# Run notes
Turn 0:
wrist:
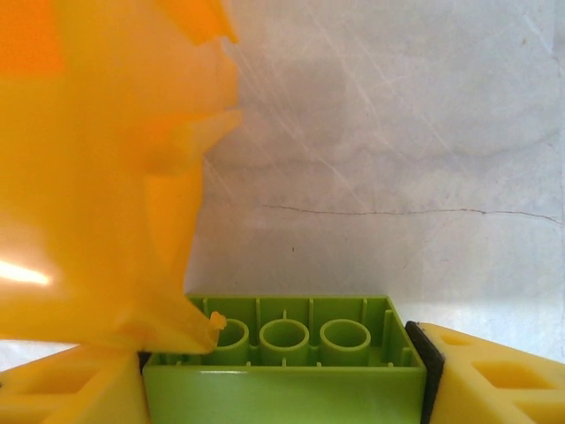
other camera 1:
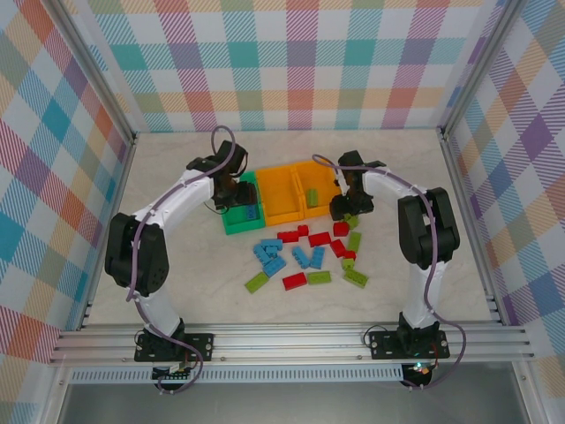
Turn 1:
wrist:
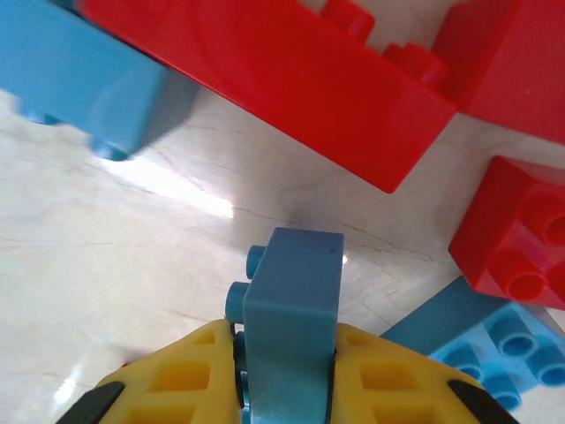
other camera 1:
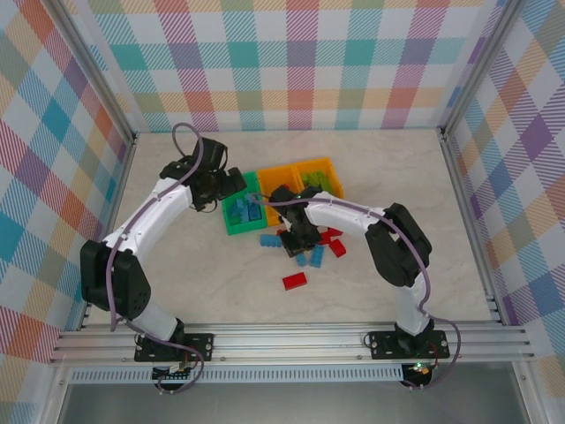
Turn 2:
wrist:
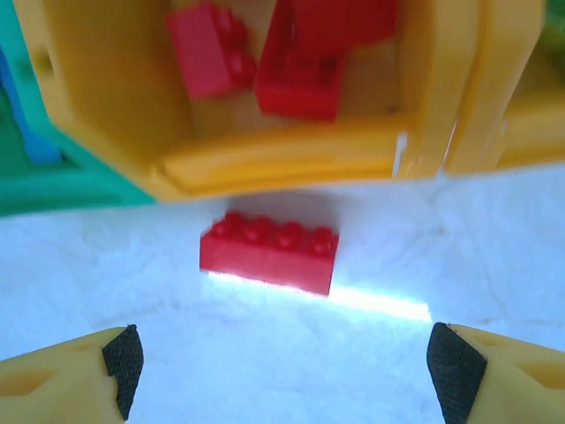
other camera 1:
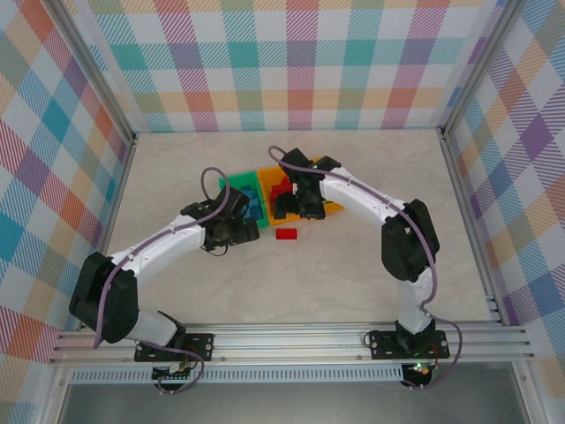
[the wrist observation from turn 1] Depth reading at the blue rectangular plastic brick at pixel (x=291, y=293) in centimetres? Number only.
7.5
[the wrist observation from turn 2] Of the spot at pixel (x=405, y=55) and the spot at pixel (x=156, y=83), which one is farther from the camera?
spot at pixel (x=156, y=83)
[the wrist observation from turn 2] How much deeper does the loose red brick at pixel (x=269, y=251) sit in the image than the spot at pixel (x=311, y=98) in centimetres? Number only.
2.7
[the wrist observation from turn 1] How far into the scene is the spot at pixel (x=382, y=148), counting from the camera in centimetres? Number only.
6.2
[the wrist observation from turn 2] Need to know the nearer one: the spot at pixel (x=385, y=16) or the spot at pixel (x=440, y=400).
spot at pixel (x=440, y=400)
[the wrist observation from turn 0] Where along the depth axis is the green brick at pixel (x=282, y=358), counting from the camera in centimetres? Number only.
8.0
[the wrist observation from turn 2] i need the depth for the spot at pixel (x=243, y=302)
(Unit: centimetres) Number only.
20.7
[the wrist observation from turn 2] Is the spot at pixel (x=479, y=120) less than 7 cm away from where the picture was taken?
No
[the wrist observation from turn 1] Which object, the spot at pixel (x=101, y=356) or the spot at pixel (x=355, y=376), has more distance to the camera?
spot at pixel (x=101, y=356)
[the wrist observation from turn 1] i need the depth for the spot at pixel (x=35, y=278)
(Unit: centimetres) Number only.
12.8
